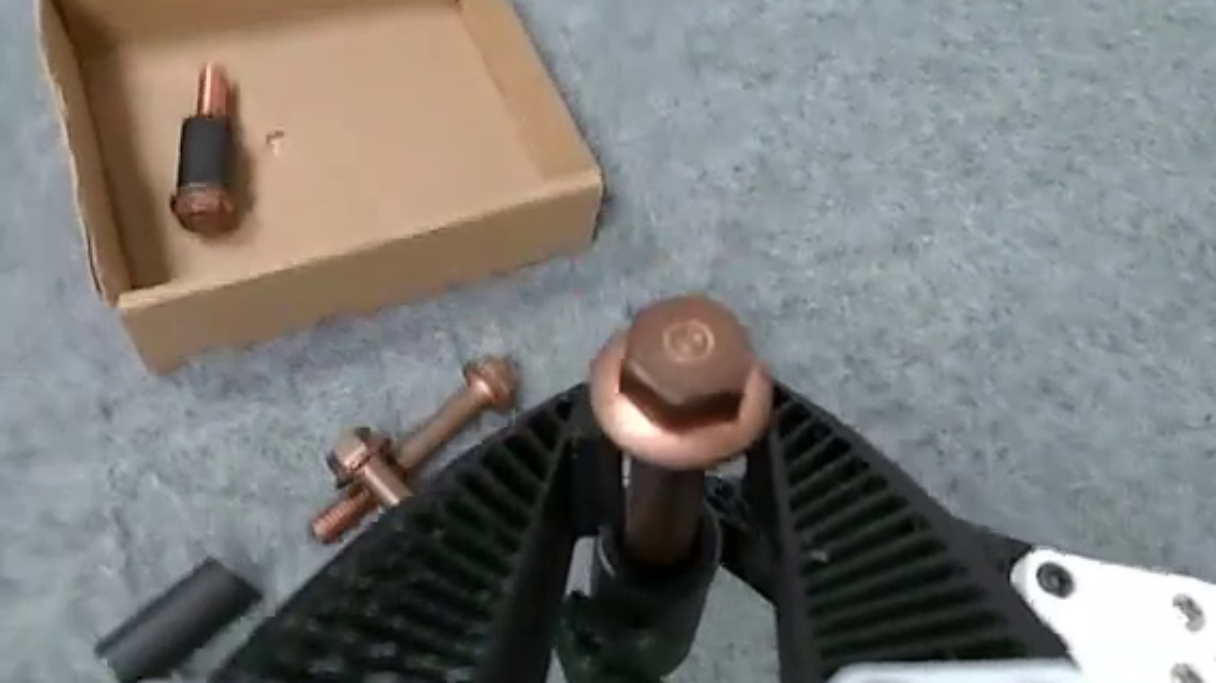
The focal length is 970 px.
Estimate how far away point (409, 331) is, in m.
0.354
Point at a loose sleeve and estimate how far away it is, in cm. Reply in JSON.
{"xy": [172, 621], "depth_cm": 27.2}
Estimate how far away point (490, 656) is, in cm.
8.4
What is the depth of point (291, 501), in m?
0.310
